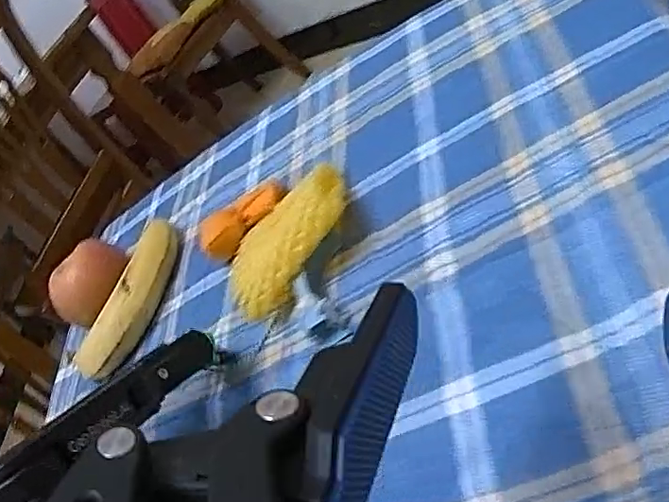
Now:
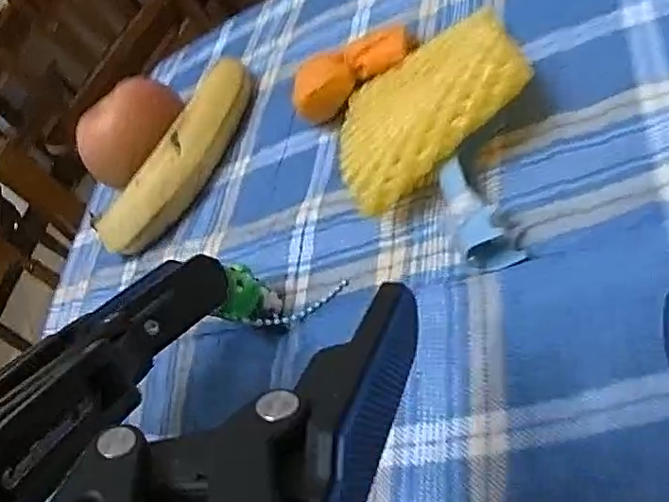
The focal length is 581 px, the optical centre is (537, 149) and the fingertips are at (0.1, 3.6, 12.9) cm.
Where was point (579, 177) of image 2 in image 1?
[381, 275]
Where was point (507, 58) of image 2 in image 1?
[322, 200]
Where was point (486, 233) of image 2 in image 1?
[316, 319]
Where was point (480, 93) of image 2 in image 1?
[307, 227]
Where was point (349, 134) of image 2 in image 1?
[237, 267]
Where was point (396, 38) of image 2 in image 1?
[268, 192]
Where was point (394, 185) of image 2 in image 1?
[265, 297]
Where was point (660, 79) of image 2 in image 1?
[437, 197]
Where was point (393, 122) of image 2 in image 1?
[260, 255]
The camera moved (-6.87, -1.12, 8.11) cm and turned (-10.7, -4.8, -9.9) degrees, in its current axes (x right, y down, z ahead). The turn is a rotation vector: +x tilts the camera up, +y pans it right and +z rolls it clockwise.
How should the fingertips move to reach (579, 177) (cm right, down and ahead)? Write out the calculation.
Match in image 1: (381, 275)
Lens distortion: small
With the camera's turn undone = (381, 275) rotated by (10.7, 4.8, 9.9) degrees = (425, 140)
Parallax in x = 425 - 579 = -154 px
Pixels from centre = 425 - 537 = -112 px
Depth = (focal length × move right - pixels from centre × move ahead) / parallax = (581 × (-6.87) - (-112) × 8.11) / (-154) = (-3991.47 - (-908.32)) / (-154) = -3083.15 / (-154) = 20.0 cm
Right of the camera = (x - centre x) × depth / focal length = (579 - 537) × 20.0 / 581 = 1.4 cm
Down from the camera = (y - centre y) × depth / focal length = (177 - 149) × 20.0 / 581 = 1.0 cm
Offset = (right, down, depth) - fingertips = (1.4, 1.0, 20.0) - (0.1, 3.6, 12.9) = (1.3, -2.6, 7.1) cm
Between the fingers? no
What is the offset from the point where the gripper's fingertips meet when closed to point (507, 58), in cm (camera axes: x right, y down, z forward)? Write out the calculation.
Match in image 1: (322, 200)
Lens distortion: too large to triangulate
Depth ≈ 19.2 cm
Right of the camera = (x - centre x) × depth / focal length = (507 - 537) × 19.2 / 581 = -1.0 cm
Down from the camera = (y - centre y) × depth / focal length = (58 - 149) × 19.2 / 581 = -3.0 cm
Offset = (right, down, depth) - fingertips = (-1.0, -3.0, 19.2) - (0.1, 3.6, 12.9) = (-1.1, -6.6, 6.3) cm
Between the fingers? no
